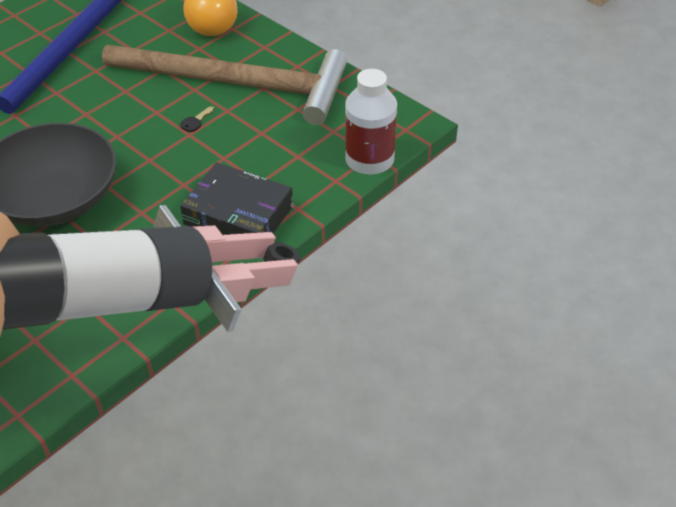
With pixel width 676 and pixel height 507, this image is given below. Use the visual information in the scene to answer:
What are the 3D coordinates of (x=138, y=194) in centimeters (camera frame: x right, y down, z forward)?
(-21.2, -6.2, 101.6)

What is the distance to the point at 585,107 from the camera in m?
2.577

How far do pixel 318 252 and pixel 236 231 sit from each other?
1.276 meters

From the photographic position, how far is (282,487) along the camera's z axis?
1821mm

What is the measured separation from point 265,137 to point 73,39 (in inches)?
11.48

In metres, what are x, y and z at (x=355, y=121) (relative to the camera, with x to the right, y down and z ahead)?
(0.018, -0.137, 0.988)

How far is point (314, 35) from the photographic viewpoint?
2.803 meters

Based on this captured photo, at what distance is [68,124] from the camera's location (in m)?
1.029

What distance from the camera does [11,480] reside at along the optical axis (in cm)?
81.1

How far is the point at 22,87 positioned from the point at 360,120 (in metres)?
0.410

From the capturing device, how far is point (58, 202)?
3.289 ft

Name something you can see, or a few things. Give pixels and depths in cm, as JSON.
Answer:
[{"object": "bowl", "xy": [53, 172], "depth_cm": 103.3}, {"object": "bottle", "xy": [370, 124], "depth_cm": 98.4}]

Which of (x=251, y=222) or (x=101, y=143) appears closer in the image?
(x=251, y=222)

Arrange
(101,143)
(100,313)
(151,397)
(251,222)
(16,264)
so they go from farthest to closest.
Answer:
(151,397) → (101,143) → (251,222) → (100,313) → (16,264)

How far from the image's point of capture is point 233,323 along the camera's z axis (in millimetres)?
715

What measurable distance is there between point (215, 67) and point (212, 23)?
78 mm

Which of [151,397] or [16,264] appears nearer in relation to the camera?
[16,264]

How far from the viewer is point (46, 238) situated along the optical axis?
2.160ft
